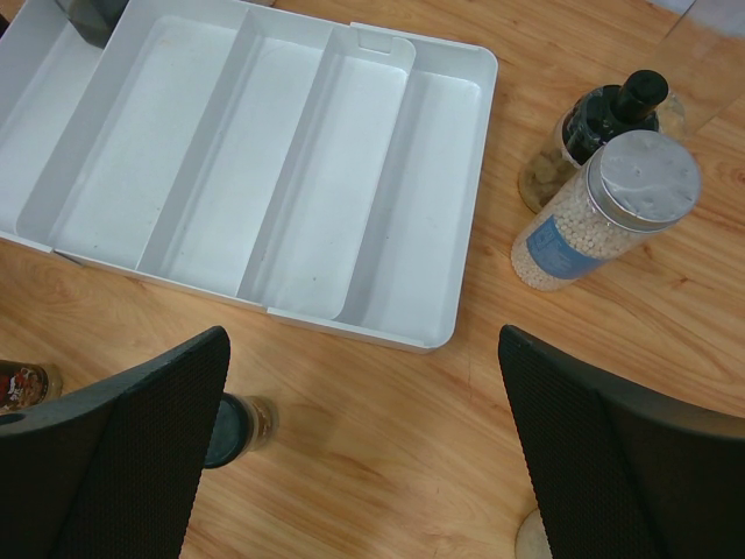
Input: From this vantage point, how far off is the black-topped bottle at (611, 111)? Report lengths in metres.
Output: ~0.289 m
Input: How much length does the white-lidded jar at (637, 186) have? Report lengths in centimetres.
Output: ~14.8 cm
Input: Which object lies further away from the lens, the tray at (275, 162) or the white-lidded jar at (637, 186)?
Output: the tray
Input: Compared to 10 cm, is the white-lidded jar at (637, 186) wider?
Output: no
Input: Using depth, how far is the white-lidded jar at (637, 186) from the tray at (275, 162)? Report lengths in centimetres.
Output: ~28.3 cm
